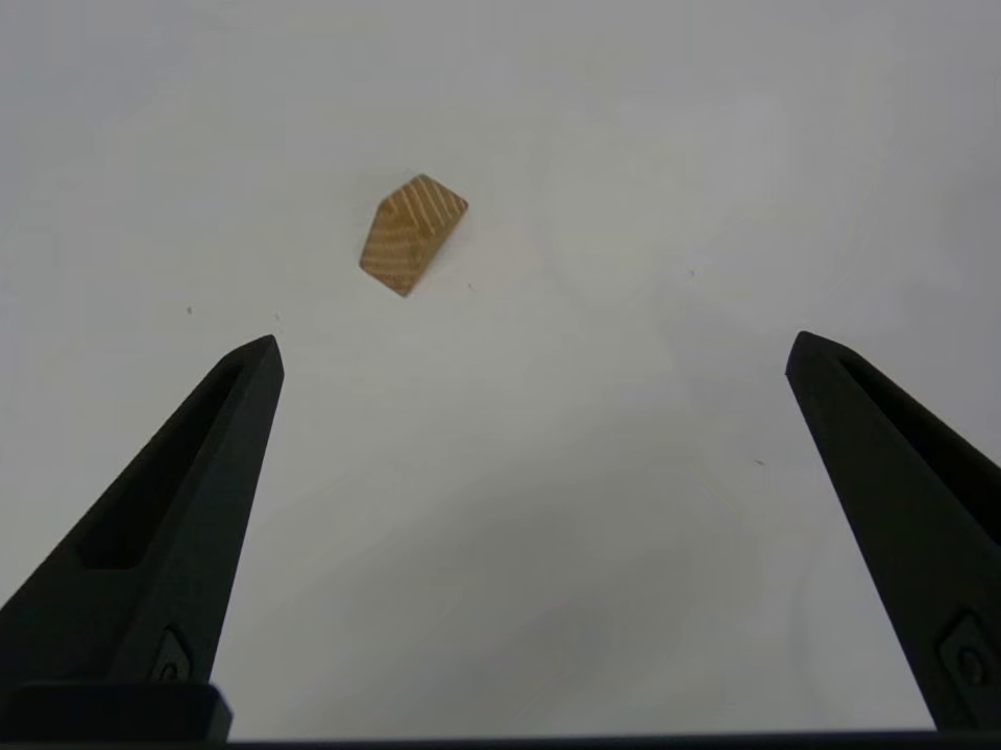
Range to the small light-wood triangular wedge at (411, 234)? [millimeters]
261 mm.
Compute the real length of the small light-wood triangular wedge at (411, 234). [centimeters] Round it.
5 cm.
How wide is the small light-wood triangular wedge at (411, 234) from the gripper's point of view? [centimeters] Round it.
3 cm.
